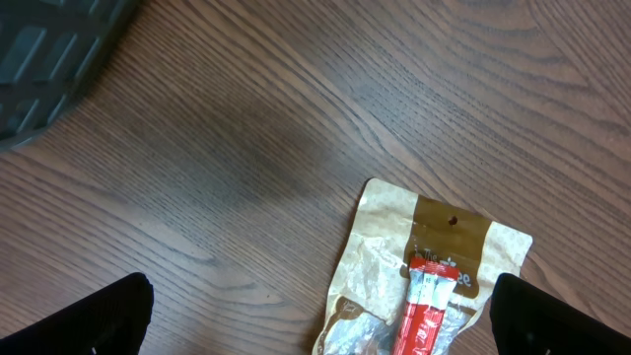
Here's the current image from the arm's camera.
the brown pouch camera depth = 0.249 meters
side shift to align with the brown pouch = right by 0.071 meters
